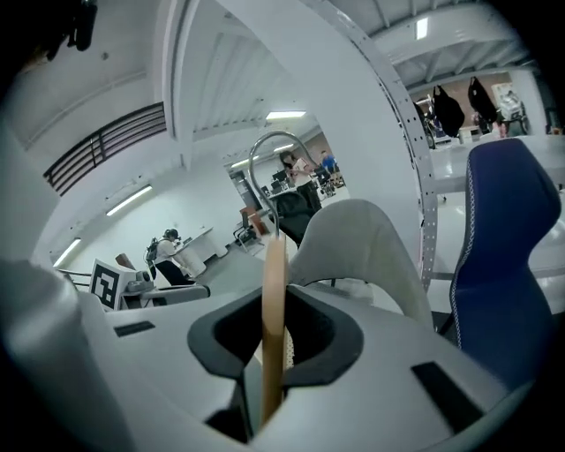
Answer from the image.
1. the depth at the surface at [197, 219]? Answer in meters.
The surface at [197, 219] sits about 3.066 meters away.
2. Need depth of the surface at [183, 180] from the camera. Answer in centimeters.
I'd estimate 292.4 centimeters.
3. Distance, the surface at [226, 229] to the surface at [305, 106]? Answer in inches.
160.8 inches
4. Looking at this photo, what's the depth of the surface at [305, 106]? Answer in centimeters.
It's about 302.7 centimeters away.
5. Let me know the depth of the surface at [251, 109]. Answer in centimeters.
Depth: 229.7 centimeters.
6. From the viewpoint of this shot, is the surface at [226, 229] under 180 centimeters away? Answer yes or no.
no
